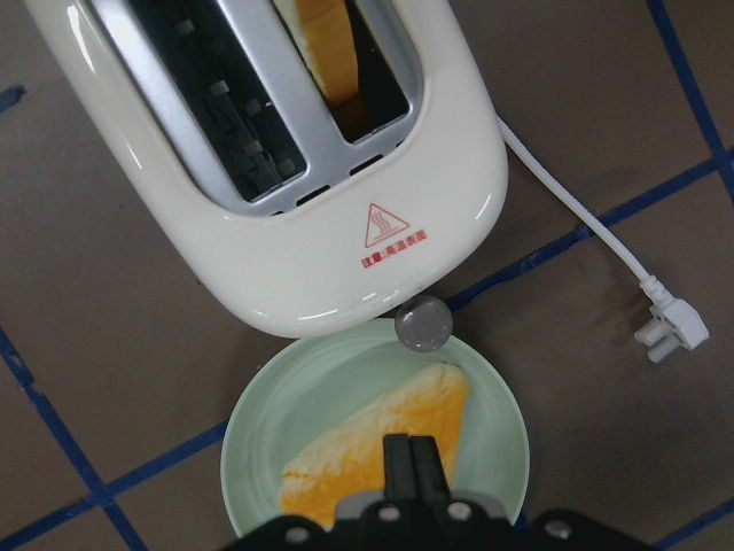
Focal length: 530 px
> Which is nearer to the camera, would you say: the round grey knob at x=421, y=324 or the point at x=583, y=60?
the round grey knob at x=421, y=324
> Say the depth of the point at x=647, y=243. Report lengths in millimetres. No need to be exact.
roughly 361 mm
> Estimate depth: the point at x=552, y=532. Report lengths in millimetres. No need to be exact.
roughly 103 mm
> whether the point at x=582, y=385 is farther from the viewer than the point at x=459, y=113
yes
> Which one is deeper in the image, the point at x=352, y=263 or the point at x=458, y=528?
the point at x=352, y=263
